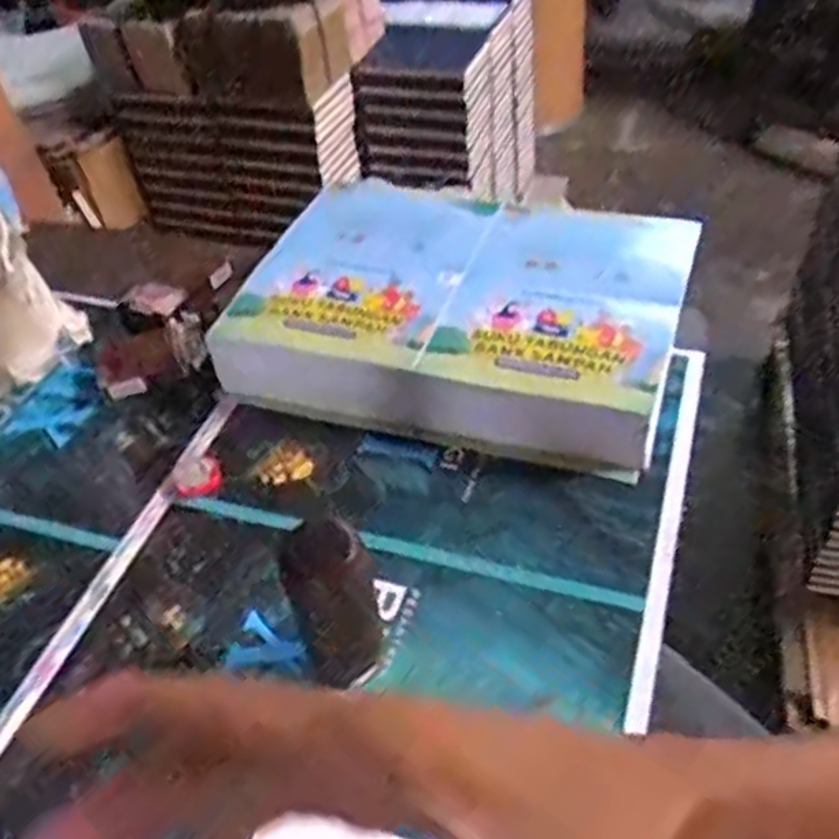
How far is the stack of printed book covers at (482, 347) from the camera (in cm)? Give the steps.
Endpoints: (217, 318), (661, 399)
Physical size ≈ 32.9 cm
Size in pixels = √((661 − 217)² + (399 − 318)²) = 451 px
Focal length ≈ 860 px
Distance = focal length × physical size / size in pixels = 860 × 32.9 / 451 = 62.7 cm
